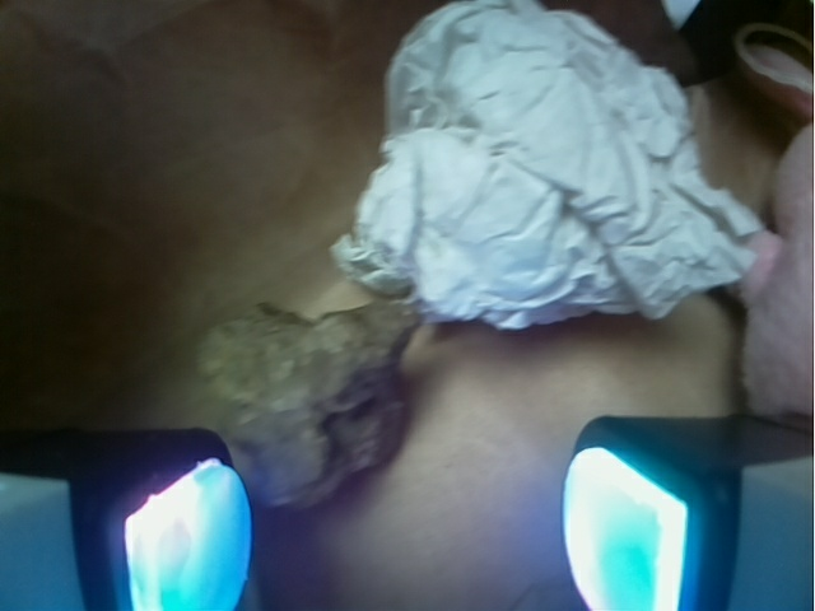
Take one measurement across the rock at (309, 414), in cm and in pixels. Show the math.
True size ≈ 2.7 cm
Edges: (307, 317), (311, 503)
Size in pixels = √((311 − 307)² + (503 − 317)²) = 186 px
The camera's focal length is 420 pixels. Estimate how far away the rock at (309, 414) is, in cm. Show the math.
Depth = focal length × true size / size in pixels = 420 × 2.7 / 186 = 6.1 cm
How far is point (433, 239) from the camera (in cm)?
5.4
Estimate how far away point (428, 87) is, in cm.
6.1
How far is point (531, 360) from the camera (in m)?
0.079
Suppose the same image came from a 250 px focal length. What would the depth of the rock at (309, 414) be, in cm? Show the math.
Depth = focal length × true size / size in pixels = 250 × 2.7 / 186 = 3.6 cm
